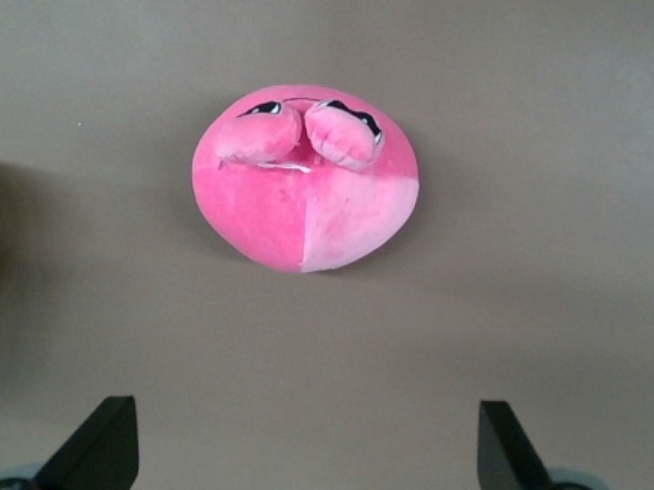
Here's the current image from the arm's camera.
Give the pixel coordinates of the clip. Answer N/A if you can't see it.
N/A

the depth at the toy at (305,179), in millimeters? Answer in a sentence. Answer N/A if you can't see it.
Looking through the camera, the toy at (305,179) is about 420 mm away.

